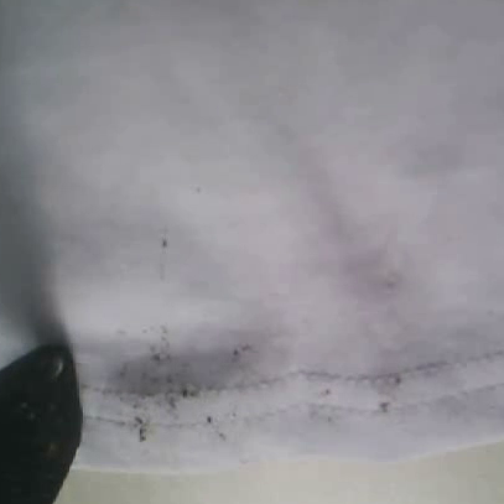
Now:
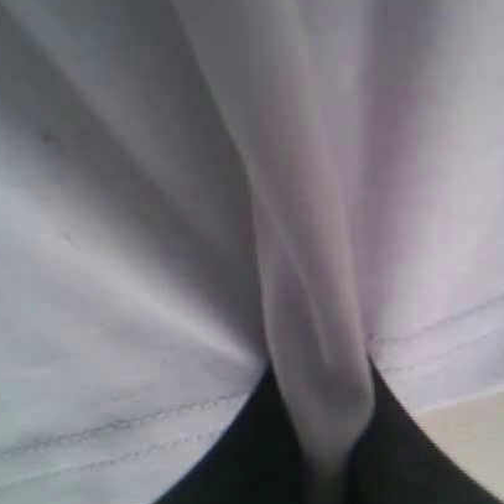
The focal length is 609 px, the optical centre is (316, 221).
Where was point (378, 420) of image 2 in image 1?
on the gripper
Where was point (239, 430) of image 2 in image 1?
on the gripper
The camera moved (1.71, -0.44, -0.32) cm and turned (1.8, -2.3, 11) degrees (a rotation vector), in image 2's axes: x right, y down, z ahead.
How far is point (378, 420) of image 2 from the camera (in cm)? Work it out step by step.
Match in image 1: it moves with the camera, so can't triangulate
Depth ≈ 8.7 cm
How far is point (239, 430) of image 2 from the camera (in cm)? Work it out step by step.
Match in image 1: it moves with the camera, so can't triangulate
Depth ≈ 8.5 cm
